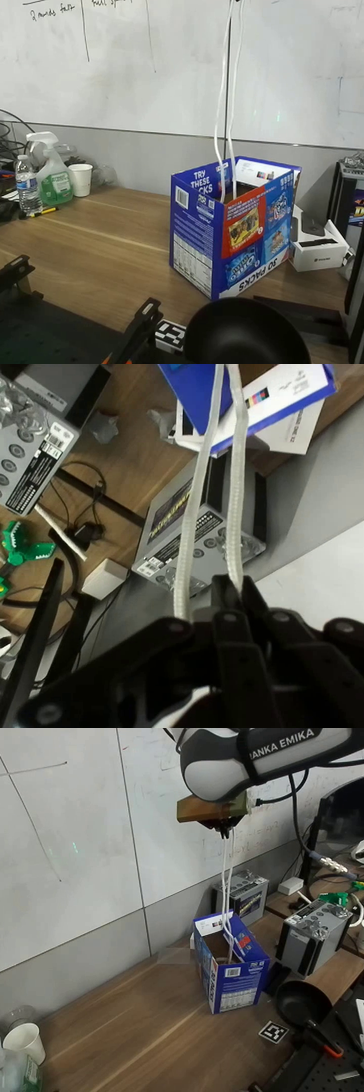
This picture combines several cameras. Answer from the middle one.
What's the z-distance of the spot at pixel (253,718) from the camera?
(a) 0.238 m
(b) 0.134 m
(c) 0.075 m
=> c
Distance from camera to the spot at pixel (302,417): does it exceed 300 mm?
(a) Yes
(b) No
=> a
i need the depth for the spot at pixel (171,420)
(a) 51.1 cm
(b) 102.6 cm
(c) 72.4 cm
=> c
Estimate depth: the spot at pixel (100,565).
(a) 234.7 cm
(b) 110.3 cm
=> b
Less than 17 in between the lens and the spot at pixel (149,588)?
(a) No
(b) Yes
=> a
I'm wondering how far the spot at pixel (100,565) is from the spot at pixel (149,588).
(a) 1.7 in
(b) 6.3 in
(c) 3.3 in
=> b
